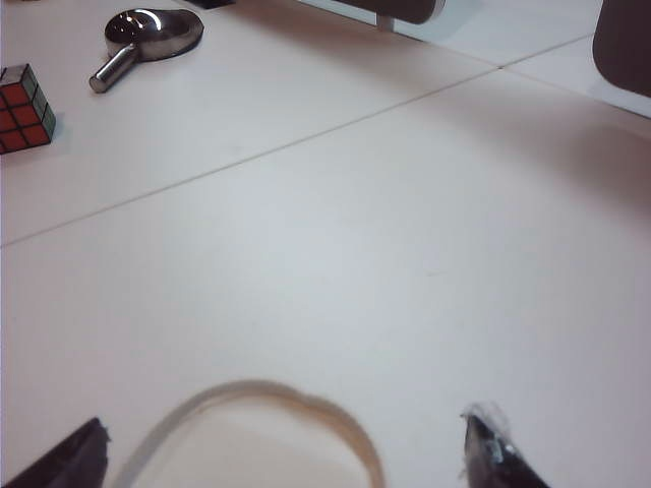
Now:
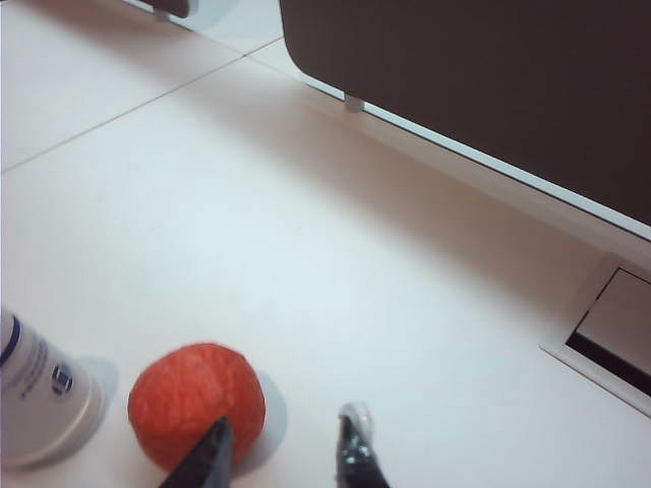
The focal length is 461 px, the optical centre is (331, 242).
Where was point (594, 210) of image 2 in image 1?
out of view
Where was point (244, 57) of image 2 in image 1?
[501, 69]
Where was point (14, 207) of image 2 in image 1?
[227, 216]
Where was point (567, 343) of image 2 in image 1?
out of view
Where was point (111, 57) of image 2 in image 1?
[331, 63]
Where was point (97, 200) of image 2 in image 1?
[337, 221]
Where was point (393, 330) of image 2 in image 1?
out of view
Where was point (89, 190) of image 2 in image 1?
[324, 206]
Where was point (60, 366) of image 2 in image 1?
out of view
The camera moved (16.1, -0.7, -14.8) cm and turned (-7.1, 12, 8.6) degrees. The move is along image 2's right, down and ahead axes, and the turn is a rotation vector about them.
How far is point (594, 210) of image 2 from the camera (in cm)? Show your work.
Same point in image 1: out of view, so can't triangulate
Depth ≈ 41.1 cm
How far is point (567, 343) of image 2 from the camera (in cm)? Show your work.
Same point in image 1: out of view, so can't triangulate
Depth ≈ 32.7 cm
